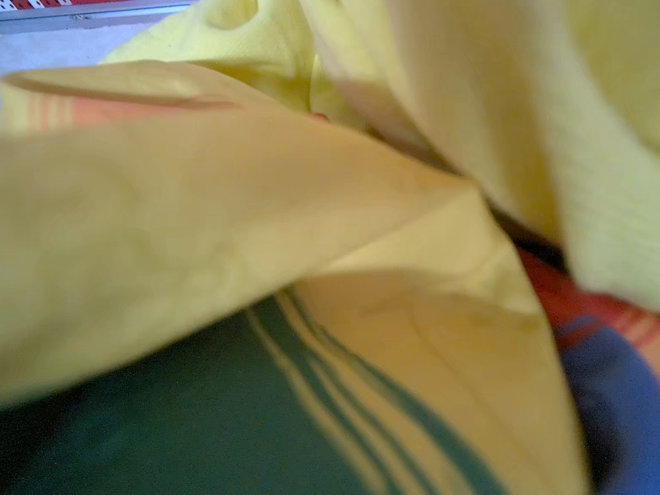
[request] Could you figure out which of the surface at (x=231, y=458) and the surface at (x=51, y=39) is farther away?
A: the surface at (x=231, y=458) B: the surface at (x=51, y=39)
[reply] B
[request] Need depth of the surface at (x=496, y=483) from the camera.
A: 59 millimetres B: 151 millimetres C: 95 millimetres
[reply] A
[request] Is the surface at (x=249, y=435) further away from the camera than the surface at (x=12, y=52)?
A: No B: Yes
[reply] A
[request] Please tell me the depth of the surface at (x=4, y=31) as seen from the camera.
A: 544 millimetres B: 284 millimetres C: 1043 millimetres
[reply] B
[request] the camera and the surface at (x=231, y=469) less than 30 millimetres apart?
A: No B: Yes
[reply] A
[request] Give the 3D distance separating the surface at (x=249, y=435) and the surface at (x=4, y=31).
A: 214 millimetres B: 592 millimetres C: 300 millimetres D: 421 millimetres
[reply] D
